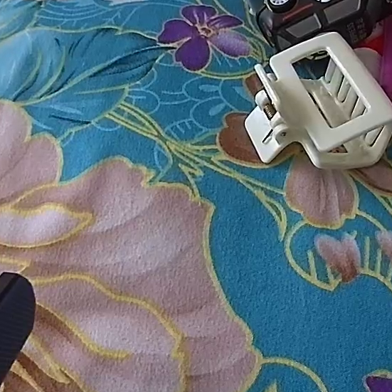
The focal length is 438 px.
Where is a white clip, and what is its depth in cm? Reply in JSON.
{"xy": [323, 110], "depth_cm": 16.3}
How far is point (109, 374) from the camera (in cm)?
12.7
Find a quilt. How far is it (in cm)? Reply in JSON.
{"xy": [35, 103], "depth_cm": 19.1}
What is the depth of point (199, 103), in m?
0.19
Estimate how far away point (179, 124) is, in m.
0.18
